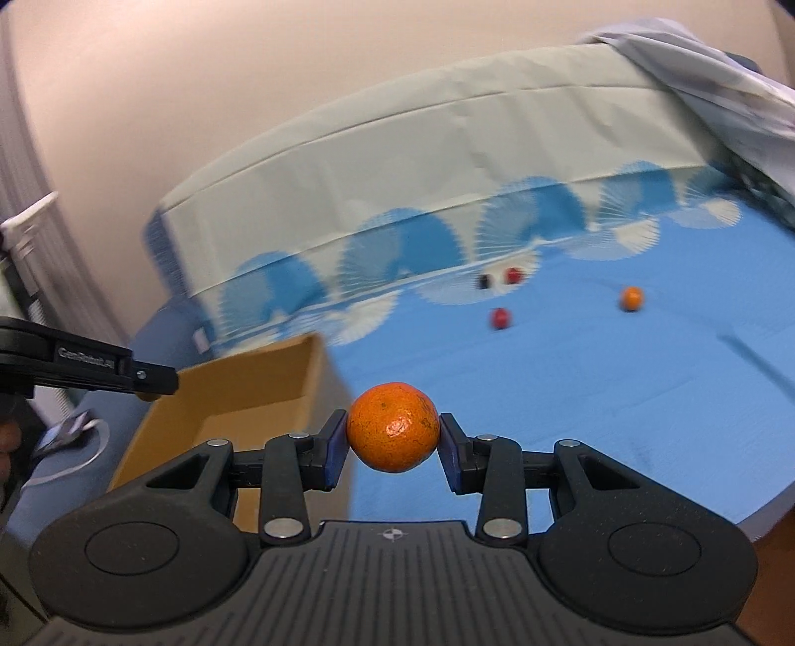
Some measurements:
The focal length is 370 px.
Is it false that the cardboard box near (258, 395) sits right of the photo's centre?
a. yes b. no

a. yes

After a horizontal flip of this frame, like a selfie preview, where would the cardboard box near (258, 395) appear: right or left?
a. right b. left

a. right

